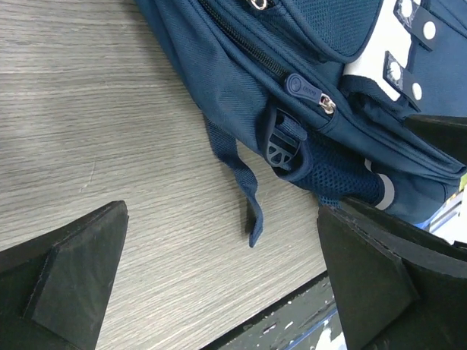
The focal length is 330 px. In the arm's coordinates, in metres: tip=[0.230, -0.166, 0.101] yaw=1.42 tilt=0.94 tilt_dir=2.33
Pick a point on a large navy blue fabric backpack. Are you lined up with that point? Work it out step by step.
Large navy blue fabric backpack: at (310, 63)
Where the gripper would land if it went straight down: (134, 177)
Error right in the image ≈ 0.088 m
Error up in the image ≈ 0.073 m
Image right, in the arm's axes = (cos(yaw), sin(yaw)) = (cos(1.42), sin(1.42)) = (0.150, 0.989)
Image up, in the arm's axes = (-sin(yaw), cos(yaw)) = (-0.989, 0.150)
Move = error right × image right + error up × image up = 0.088 × (0.150, 0.989) + 0.073 × (-0.989, 0.150) = (-0.059, 0.098) m
New position = tip + move = (0.230, -0.166) + (-0.059, 0.098) = (0.171, -0.068) m
Distance to move = √((-0.059)² + 0.098²) = 0.114 m
Lined up (within 0.02 m)? 0.114 ≥ 0.02, so no
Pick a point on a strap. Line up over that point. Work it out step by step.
Strap: at (221, 141)
Where the gripper would land if it went straight down: (134, 177)
Error right in the image ≈ 0.070 m
Error up in the image ≈ 0.020 m
Image right, in the arm's axes = (cos(yaw), sin(yaw)) = (cos(1.42), sin(1.42)) = (0.150, 0.989)
Image up, in the arm's axes = (-sin(yaw), cos(yaw)) = (-0.989, 0.150)
Move = error right × image right + error up × image up = 0.070 × (0.150, 0.989) + 0.020 × (-0.989, 0.150) = (-0.009, 0.072) m
New position = tip + move = (0.230, -0.166) + (-0.009, 0.072) = (0.221, -0.094) m
Distance to move = √((-0.009)² + 0.072²) = 0.073 m
Lined up to begin with (within 0.02 m)? 0.073 ≥ 0.02, so no
